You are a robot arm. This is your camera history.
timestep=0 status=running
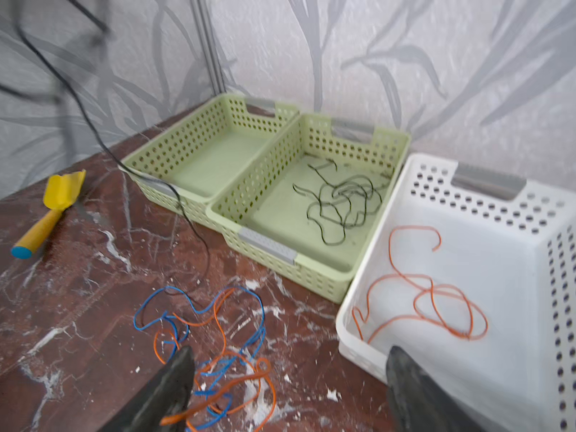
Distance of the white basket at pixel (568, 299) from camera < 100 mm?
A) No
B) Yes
A
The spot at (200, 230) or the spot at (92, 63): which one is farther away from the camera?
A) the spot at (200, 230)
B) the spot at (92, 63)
B
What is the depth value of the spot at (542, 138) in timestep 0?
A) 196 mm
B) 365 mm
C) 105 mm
B
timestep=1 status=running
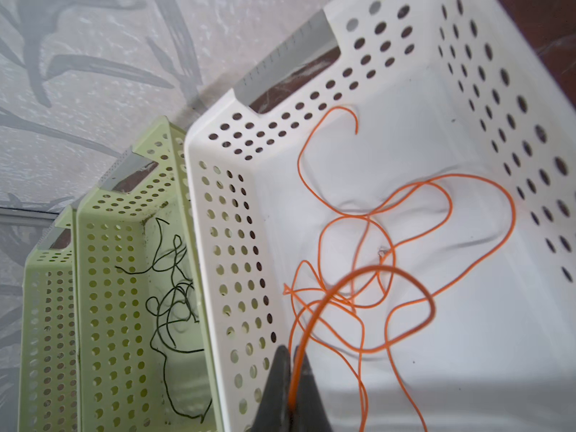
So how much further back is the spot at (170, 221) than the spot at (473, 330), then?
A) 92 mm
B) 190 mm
B
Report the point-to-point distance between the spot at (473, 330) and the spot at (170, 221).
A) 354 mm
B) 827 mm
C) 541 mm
A
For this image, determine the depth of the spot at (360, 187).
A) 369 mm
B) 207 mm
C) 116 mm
B
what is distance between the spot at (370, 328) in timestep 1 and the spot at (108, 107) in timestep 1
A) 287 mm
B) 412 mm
B
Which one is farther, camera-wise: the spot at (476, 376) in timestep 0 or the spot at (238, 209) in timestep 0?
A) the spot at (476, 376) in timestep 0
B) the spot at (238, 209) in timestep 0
B
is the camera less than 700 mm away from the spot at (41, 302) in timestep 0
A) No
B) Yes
B
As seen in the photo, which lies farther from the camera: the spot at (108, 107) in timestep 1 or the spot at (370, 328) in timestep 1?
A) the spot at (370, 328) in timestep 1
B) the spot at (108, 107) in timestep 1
B
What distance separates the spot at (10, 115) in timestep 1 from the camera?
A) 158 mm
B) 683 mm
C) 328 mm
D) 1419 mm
C
